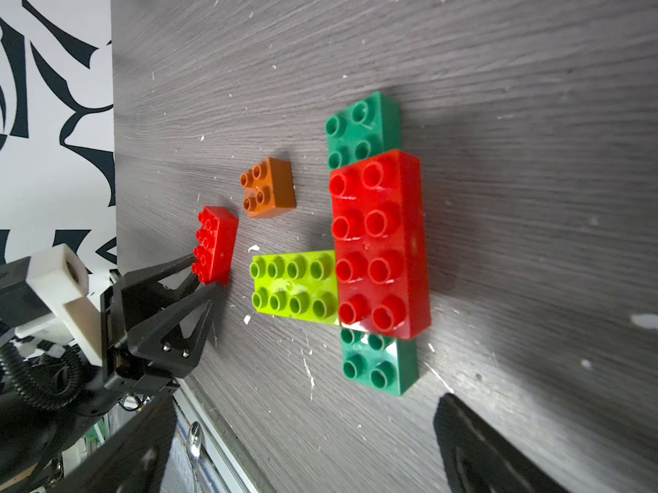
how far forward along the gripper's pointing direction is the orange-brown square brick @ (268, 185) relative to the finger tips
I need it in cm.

~11.9 centimeters

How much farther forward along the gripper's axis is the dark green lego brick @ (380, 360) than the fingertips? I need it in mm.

~31 millimeters

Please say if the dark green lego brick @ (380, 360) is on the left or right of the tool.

right

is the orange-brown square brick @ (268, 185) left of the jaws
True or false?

true

